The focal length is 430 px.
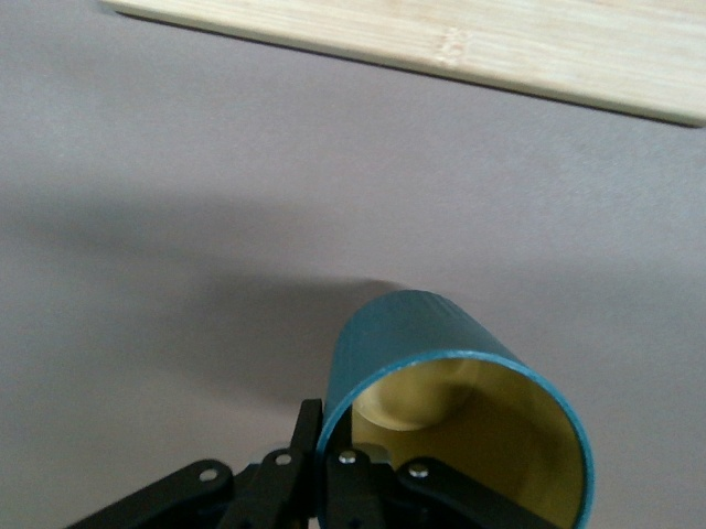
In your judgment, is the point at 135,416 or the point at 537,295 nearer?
the point at 537,295

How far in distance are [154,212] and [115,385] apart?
112 millimetres

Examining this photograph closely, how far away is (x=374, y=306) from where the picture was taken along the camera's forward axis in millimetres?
211

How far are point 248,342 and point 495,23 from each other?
0.214 meters

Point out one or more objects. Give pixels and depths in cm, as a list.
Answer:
- cup (458, 409): 21.3 cm

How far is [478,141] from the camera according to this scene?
227mm

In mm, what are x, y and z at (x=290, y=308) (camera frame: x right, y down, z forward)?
(-38, 24, 248)

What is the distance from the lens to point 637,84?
20.6 cm

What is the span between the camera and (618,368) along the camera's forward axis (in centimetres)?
24.5

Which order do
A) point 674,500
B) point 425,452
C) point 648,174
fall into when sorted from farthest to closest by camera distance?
point 674,500, point 648,174, point 425,452

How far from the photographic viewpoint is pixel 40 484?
277mm

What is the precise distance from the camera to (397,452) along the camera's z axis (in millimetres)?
198

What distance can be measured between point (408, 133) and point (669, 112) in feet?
0.424

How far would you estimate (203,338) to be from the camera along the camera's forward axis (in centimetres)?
25.4

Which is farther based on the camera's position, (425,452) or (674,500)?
(674,500)

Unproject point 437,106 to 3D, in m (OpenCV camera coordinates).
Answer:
(0.043, -0.085, 0.225)

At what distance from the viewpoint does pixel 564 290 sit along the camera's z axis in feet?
0.785

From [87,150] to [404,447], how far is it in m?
0.234
